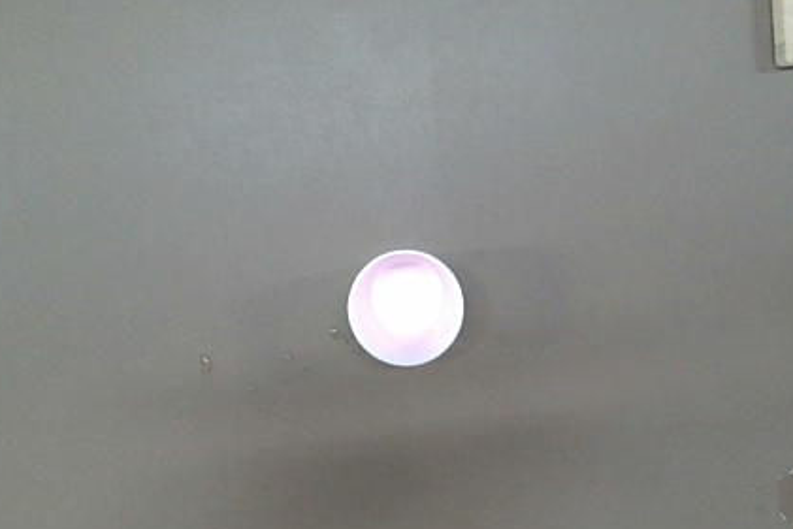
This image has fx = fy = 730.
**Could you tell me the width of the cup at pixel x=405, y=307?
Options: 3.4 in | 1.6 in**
3.4 in

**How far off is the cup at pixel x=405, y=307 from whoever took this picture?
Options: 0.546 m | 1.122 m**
0.546 m

